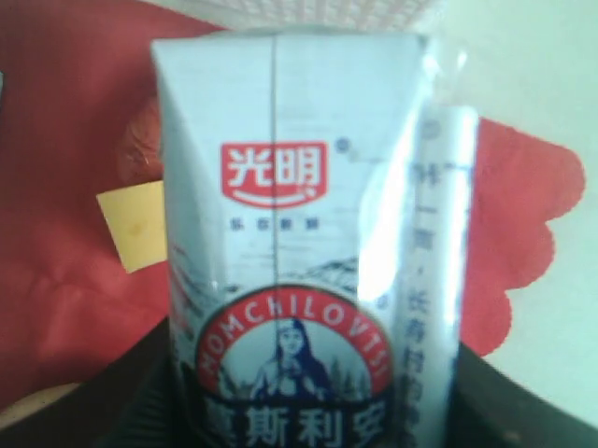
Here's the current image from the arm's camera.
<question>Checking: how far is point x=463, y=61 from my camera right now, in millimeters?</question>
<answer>216</answer>
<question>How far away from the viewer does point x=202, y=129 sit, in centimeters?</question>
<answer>7.1</answer>
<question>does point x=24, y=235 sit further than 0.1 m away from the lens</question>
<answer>yes</answer>
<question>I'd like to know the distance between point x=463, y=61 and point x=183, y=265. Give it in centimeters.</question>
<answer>18.7</answer>
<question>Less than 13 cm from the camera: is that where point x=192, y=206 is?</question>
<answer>yes</answer>
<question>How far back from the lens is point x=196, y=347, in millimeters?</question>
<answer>76</answer>
